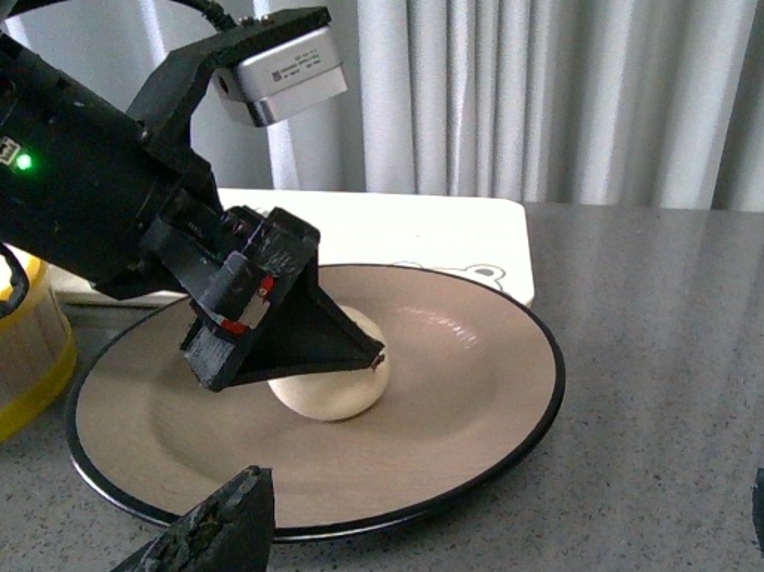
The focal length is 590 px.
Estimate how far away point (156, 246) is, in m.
0.208
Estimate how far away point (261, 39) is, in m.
0.203
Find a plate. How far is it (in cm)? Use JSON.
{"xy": [473, 393], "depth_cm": 29.5}
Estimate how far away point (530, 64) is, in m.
0.613
